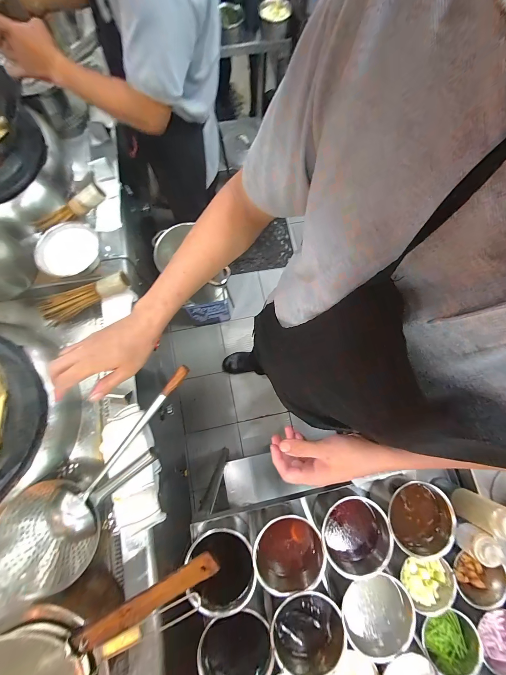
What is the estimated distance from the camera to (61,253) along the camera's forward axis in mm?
675

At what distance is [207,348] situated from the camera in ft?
5.01

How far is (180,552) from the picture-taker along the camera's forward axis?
1.00 metres

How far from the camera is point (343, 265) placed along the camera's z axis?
0.727 ft

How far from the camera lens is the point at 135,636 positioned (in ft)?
1.50

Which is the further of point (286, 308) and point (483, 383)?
point (286, 308)

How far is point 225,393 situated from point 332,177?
4.507ft

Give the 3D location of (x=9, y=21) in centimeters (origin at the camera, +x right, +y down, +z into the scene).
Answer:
(-53.2, -68.9, 54.4)

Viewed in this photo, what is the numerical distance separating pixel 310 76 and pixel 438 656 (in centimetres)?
104.9

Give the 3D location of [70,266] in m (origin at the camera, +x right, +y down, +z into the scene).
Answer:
(-0.492, -0.192, 0.673)

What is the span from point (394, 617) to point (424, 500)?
0.26m

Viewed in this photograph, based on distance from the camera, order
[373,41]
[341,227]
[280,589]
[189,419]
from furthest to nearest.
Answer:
[189,419] → [280,589] → [341,227] → [373,41]

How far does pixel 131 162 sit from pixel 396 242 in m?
1.31

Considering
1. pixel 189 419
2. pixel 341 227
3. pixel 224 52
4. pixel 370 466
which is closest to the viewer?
pixel 341 227

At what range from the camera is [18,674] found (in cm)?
44.9

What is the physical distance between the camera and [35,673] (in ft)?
1.47

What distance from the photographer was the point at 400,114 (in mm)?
153

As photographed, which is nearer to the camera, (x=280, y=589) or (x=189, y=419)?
(x=280, y=589)

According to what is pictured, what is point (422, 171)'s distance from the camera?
15.4cm

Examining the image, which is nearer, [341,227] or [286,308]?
[341,227]

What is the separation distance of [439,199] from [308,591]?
2.443ft

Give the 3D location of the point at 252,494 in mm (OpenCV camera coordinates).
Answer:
(-1, 716, 1139)

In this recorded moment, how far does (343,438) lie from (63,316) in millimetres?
815
